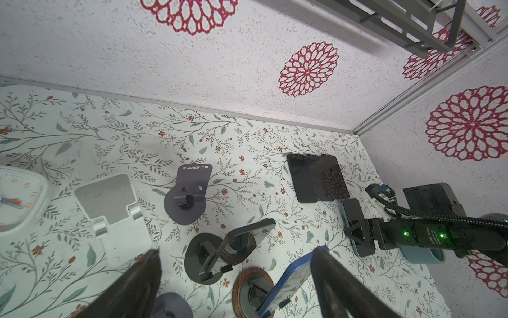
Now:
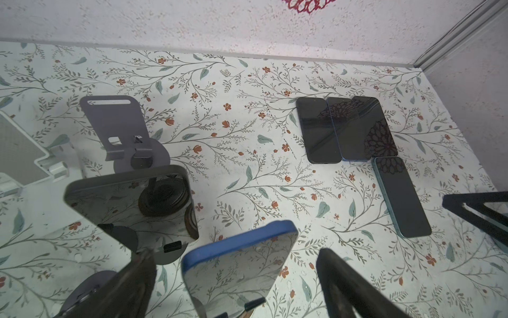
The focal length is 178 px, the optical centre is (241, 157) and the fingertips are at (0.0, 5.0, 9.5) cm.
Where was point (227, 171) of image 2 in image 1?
[246, 209]
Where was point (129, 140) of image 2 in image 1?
[193, 189]
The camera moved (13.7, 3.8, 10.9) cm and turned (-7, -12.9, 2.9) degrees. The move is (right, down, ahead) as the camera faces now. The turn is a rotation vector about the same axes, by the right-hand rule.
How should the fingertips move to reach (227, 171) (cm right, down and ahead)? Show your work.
In image 1: (246, 209)
Lens distortion: small
With the camera's turn undone = (246, 209) rotated by (7, 12.9, -2.9) degrees = (289, 186)
Parallax in x = 289 - 227 = 62 px
Pixels from centre = 289 - 241 = 48 px
Depth = (focal length · move right - pixels from centre · move ahead) / parallax = (178 · 13.7 - 48 · 10.9) / 62 = (2438.6 - 523.2) / 62 = 1915.4 / 62 = 30.9 cm
Right of the camera ≈ -2.5 cm
Down from the camera ≈ 2.3 cm
From the fingertips = (right, down, depth) - fingertips = (-2.5, 2.3, 30.9) - (0.0, 5.0, 9.5) = (-2.5, -2.7, 21.4) cm
Between the fingers? no
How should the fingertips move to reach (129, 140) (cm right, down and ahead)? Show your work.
In image 1: (193, 189)
Lens distortion: small
With the camera's turn undone = (193, 189) rotated by (7, 12.9, -2.9) degrees = (236, 167)
Parallax in x = 236 - 129 = 107 px
Pixels from centre = 236 - 241 = -5 px
Depth = (focal length · move right - pixels from centre · move ahead) / parallax = (178 · 13.7 - (-5) · 10.9) / 107 = (2438.6 - (-54.5)) / 107 = 2493.1 / 107 = 23.3 cm
Right of the camera = (x - centre x) · depth / focal length = (129 - 241) · 23.3 / 178 = -14.7 cm
Down from the camera = (y - centre y) · depth / focal length = (140 - 157) · 23.3 / 178 = -2.2 cm
From the fingertips = (right, down, depth) - fingertips = (-14.7, -2.2, 23.3) - (0.0, 5.0, 9.5) = (-14.7, -7.2, 13.8) cm
Between the fingers? no
